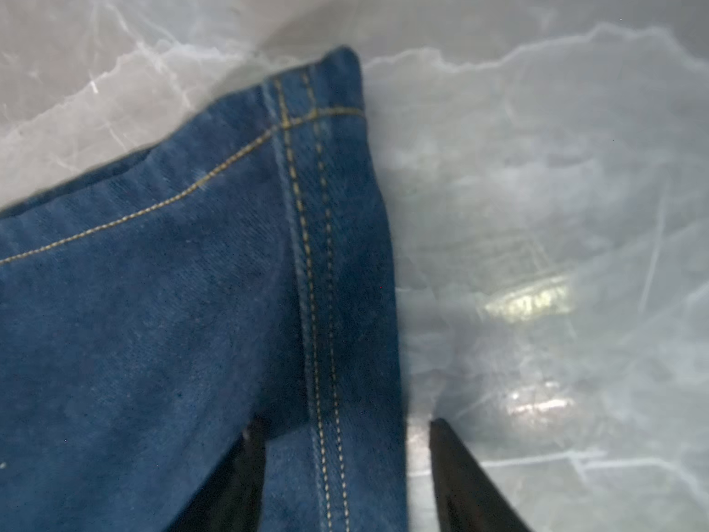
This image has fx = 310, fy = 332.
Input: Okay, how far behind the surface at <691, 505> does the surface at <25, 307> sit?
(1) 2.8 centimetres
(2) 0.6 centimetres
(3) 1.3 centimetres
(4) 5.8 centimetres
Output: 1
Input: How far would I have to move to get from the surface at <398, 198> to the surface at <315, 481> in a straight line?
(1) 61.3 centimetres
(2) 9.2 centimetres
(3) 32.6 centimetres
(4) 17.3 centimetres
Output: 2
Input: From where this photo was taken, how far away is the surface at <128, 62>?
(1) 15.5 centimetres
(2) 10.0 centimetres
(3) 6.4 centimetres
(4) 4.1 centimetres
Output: 2
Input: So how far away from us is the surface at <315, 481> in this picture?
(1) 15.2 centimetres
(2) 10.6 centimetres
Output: 2
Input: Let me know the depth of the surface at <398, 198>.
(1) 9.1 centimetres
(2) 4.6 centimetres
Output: 1
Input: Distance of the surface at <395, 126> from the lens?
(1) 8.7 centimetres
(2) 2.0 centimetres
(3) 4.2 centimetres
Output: 1
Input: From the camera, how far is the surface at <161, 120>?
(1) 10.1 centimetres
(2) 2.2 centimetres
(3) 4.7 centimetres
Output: 1
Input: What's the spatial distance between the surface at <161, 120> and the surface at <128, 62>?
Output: 2.1 centimetres
